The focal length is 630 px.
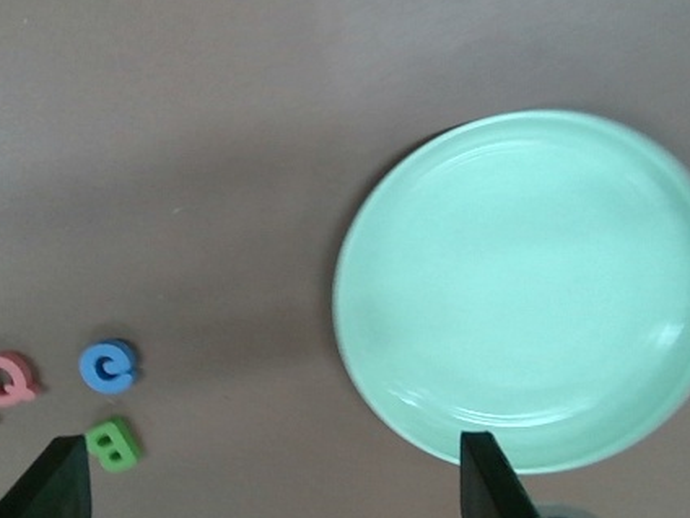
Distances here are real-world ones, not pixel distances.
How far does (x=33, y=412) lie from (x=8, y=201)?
13.2 cm

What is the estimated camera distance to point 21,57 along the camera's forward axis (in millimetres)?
326

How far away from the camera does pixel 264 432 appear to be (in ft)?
1.260

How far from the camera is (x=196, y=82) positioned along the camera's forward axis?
328 millimetres

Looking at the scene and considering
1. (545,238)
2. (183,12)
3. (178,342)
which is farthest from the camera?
(178,342)

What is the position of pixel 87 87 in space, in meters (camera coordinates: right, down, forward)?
(-0.140, -0.093, 0.329)

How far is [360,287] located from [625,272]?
145mm

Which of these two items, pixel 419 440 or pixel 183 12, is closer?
pixel 183 12

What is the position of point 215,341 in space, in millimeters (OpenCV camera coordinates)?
(-76, 48, 368)

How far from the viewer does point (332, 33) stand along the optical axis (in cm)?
32.1

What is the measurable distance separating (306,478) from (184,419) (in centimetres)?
8.2

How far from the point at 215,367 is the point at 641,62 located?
0.286 meters

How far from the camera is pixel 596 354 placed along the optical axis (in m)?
0.363

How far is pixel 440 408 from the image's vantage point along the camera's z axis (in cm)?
36.8

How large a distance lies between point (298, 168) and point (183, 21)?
0.098m

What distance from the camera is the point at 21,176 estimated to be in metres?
0.343

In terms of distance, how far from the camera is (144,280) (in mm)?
359

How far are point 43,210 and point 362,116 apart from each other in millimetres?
188

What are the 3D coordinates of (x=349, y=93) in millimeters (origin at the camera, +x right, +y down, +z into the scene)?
(2, -88, 329)

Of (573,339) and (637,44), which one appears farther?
(573,339)

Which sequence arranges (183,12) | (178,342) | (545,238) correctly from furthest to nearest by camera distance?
(178,342) > (545,238) > (183,12)

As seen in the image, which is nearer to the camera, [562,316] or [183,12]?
[183,12]

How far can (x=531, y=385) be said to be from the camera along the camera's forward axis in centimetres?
36.9
